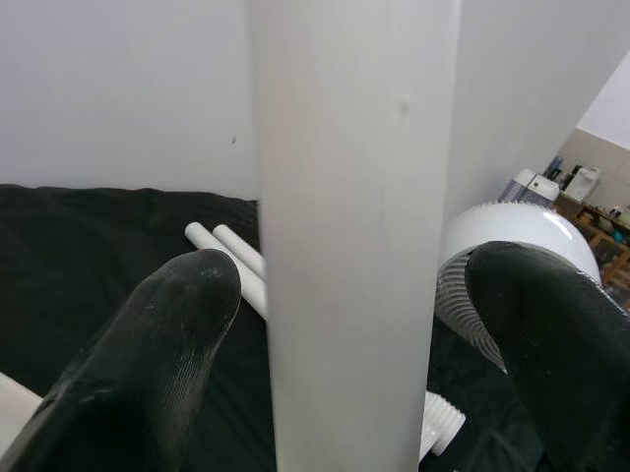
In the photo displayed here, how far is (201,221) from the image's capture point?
0.604 meters

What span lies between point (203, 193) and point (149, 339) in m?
0.645

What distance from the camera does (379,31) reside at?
0.070 m

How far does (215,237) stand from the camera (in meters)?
0.559

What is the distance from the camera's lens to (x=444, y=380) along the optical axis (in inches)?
19.54

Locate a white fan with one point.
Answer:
(526, 224)

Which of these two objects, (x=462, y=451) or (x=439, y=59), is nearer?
(x=439, y=59)

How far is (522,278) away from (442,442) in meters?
0.365

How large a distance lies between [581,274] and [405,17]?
57mm

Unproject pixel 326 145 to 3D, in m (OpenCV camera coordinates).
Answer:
(0.001, -0.017, 0.076)

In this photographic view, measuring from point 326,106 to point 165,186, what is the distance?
0.599 metres

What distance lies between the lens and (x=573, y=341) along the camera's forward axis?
65mm

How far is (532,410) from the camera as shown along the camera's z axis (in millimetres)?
74

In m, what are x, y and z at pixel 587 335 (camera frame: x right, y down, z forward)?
(0.043, 0.016, 0.064)

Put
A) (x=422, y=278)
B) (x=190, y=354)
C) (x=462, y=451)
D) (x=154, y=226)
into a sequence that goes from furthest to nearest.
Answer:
(x=154, y=226) → (x=462, y=451) → (x=422, y=278) → (x=190, y=354)

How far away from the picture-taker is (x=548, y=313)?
7.1 centimetres

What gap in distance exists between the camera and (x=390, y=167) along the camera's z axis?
3.06 inches

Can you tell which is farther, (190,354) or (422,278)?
(422,278)
